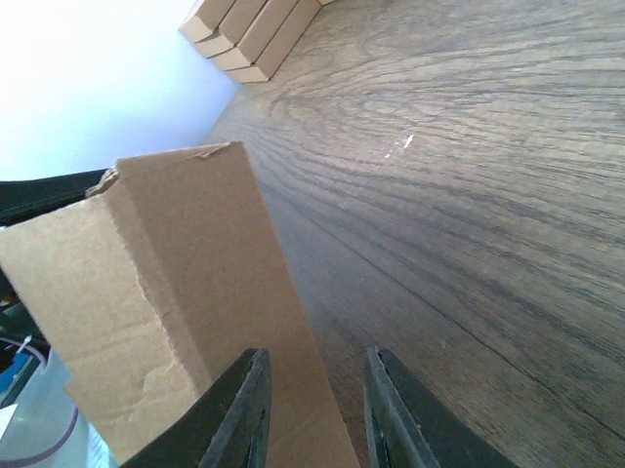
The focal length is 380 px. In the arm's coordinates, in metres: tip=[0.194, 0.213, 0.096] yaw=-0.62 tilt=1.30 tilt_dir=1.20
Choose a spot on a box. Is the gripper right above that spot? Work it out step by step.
Box: at (150, 280)
Spot straight below the gripper: (475, 445)
Offset right in the picture ~ -0.018 m
Offset up in the picture ~ 0.014 m
Picture right, in the arm's axes = (cos(yaw), sin(yaw)) = (cos(-0.62), sin(-0.62)) = (0.814, -0.581)
Picture up, in the arm's axes = (-sin(yaw), cos(yaw)) = (0.581, 0.814)
Move = offset right * picture right + offset up * picture up = -0.018 * (0.814, -0.581) + 0.014 * (0.581, 0.814) = (-0.007, 0.022) m
Goal = tip + move = (0.194, 0.213) + (-0.007, 0.022) = (0.187, 0.235) m
Length of the move = sqrt((-0.007)**2 + 0.022**2) = 0.023 m
Lined up (within 0.02 m)? 0.023 >= 0.02, so no
